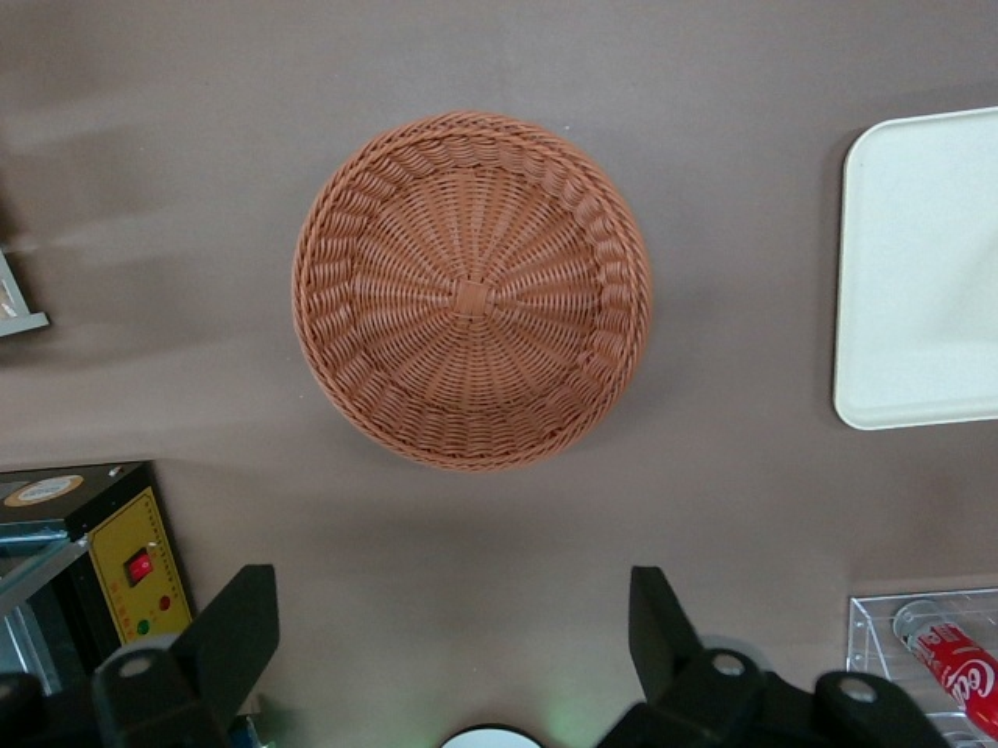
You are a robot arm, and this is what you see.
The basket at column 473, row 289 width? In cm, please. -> Approximately 28.7 cm
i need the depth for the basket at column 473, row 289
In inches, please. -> Approximately 21.1 in
